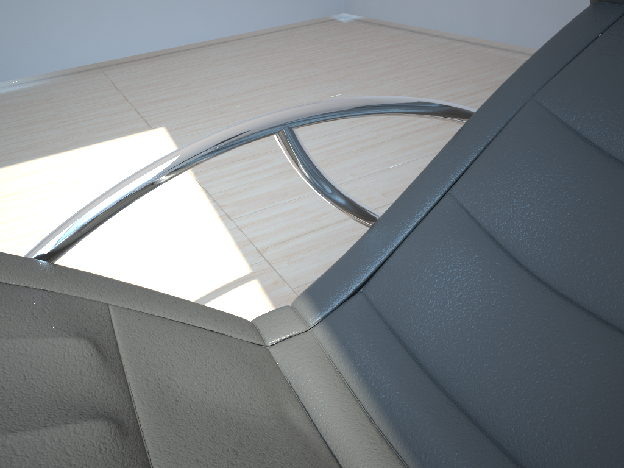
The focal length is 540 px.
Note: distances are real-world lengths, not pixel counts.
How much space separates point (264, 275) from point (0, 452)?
1200 mm

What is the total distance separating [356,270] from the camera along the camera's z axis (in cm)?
85

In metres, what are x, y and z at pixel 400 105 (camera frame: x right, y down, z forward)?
(0.14, -0.20, 0.86)

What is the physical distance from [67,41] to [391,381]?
436 centimetres

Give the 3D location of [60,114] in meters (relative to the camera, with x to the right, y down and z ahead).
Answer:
(-1.55, -0.73, 3.32)

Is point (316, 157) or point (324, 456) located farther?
point (316, 157)

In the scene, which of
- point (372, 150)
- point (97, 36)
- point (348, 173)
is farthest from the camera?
point (97, 36)

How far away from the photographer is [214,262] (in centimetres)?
170

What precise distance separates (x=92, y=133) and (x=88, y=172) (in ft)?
1.90

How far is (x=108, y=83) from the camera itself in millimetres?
3885

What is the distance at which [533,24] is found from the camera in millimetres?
3292

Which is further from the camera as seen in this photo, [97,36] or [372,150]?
[97,36]

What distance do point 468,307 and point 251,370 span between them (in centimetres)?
30

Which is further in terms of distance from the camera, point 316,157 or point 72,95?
point 72,95

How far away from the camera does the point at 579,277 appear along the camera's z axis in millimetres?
682

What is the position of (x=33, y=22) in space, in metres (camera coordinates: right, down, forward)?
(-2.09, -1.58, 4.05)

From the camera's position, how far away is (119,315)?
0.66 metres

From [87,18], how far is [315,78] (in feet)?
6.73

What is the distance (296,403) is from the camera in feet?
2.40

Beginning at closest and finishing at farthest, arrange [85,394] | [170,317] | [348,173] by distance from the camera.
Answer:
[85,394]
[170,317]
[348,173]

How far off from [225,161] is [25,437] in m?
2.03

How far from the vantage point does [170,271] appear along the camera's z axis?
5.52ft

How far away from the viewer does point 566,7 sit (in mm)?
3058
